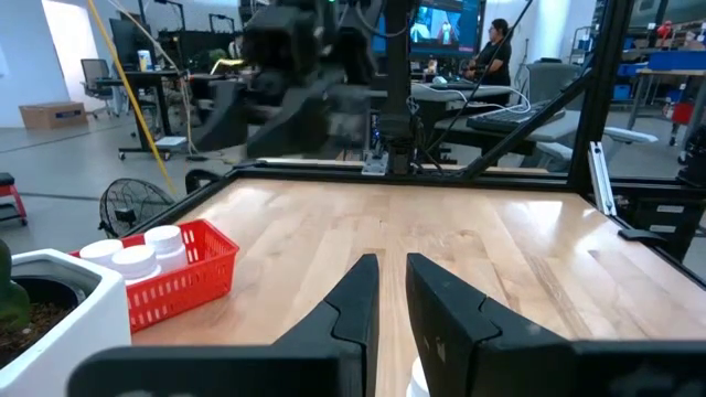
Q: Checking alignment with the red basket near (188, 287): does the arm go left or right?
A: left
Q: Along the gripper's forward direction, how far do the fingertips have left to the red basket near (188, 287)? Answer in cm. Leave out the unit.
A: 22.1
